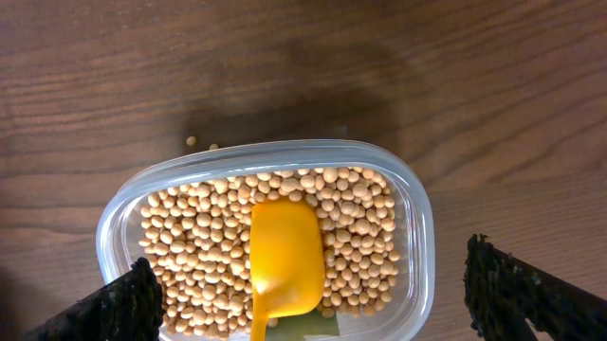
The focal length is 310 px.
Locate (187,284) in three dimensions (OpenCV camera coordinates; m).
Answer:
(-0.063, 0.064, 0.170)

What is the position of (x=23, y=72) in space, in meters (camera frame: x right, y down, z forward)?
(-0.176, -0.061, 0.194)

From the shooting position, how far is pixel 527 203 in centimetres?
22.4

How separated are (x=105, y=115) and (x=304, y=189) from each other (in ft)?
0.476

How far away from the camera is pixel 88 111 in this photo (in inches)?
7.91

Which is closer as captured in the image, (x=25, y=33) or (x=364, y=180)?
(x=364, y=180)

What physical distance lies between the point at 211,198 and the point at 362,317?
108mm

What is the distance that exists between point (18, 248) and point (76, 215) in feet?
0.175

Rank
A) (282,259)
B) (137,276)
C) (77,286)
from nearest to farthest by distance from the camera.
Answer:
1. (137,276)
2. (282,259)
3. (77,286)

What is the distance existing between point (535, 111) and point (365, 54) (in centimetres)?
12.4

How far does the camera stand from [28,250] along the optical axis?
0.225 metres

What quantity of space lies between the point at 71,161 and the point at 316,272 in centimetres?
18.2

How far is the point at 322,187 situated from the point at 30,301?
0.251 meters

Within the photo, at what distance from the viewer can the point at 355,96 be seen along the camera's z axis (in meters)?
0.202

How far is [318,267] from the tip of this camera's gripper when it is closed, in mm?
69

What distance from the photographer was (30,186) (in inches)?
8.37

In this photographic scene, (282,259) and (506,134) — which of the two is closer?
(282,259)

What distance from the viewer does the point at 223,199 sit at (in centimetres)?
16.2

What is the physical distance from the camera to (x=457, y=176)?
21.8 centimetres

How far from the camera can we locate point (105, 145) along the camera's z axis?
0.207m

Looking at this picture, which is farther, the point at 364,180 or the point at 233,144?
the point at 233,144

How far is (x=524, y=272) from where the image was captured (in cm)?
7.1

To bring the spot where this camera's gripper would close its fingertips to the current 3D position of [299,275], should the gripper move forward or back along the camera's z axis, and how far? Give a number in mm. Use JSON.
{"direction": "forward", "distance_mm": 62}

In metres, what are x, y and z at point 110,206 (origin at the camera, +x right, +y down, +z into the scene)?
(-0.090, 0.017, 0.144)

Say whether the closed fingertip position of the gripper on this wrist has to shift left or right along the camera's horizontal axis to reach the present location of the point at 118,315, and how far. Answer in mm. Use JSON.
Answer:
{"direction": "left", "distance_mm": 46}

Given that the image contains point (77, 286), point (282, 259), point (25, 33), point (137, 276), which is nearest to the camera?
point (137, 276)

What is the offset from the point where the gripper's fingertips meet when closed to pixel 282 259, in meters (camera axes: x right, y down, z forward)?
(-0.009, 0.011, 0.061)
